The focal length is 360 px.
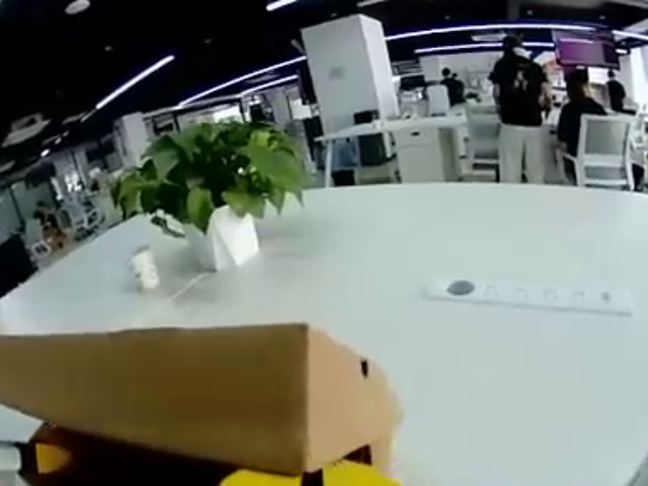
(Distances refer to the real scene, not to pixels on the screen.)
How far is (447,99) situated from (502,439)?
5543mm

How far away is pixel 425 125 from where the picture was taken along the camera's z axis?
9.678 ft

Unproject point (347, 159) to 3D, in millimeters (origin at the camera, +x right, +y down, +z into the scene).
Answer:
(284, -1027, 4320)

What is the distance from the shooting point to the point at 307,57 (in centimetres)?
524.5

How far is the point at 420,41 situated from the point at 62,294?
685.9 centimetres

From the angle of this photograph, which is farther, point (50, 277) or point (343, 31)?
point (343, 31)

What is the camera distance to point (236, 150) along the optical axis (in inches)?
23.77

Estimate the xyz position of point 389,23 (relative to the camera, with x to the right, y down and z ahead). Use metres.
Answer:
(1.181, -3.965, 5.484)

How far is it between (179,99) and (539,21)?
6516mm

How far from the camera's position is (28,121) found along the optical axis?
12.461 ft

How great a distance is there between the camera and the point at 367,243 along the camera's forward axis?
2.236 ft

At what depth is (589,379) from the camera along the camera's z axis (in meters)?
0.262

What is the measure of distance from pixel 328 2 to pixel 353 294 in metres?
5.327

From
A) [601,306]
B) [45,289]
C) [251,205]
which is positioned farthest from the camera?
[45,289]

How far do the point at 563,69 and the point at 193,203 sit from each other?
3.254 m

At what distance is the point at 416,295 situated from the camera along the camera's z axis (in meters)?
0.474

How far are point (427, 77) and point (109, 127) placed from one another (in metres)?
5.838

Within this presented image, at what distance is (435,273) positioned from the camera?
1.704ft

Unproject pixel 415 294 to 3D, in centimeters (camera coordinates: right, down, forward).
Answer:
(12.5, 6.9, 47.8)

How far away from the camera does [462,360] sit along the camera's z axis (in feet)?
1.111

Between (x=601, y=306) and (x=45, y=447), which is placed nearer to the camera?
(x=45, y=447)

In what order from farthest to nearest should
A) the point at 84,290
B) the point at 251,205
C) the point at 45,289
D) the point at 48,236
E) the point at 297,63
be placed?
the point at 297,63 → the point at 48,236 → the point at 45,289 → the point at 84,290 → the point at 251,205

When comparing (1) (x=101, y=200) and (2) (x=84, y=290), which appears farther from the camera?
(1) (x=101, y=200)
